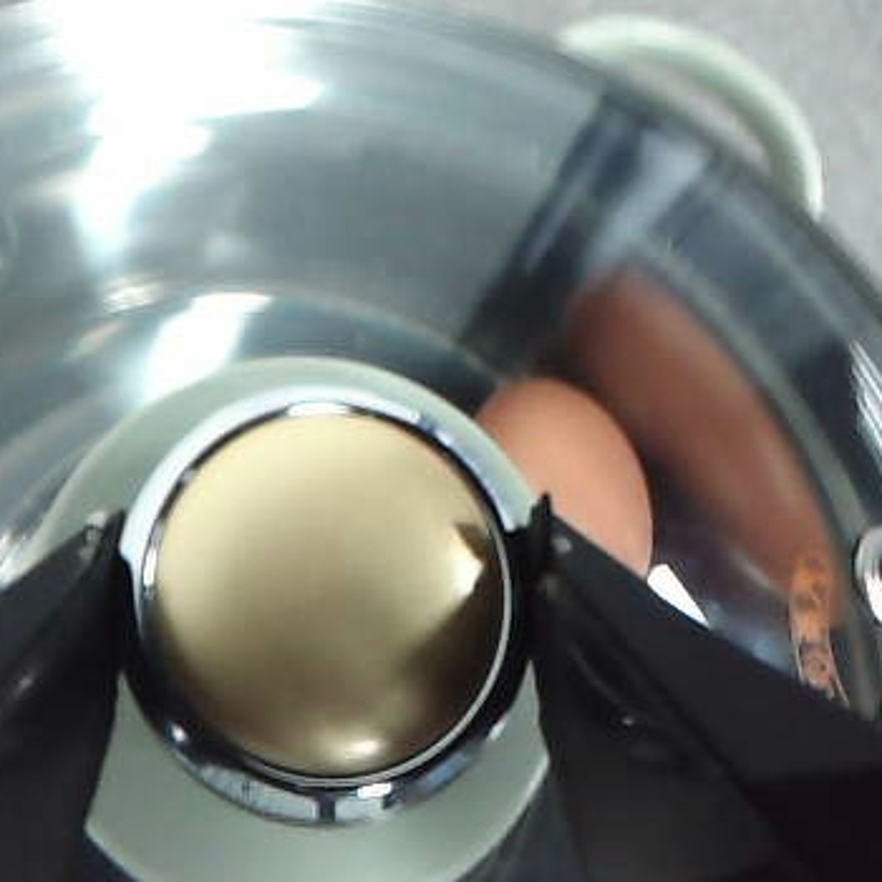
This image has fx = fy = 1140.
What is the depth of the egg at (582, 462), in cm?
24.9
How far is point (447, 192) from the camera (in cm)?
24.3
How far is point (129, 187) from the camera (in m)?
0.23
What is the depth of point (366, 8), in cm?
23.0
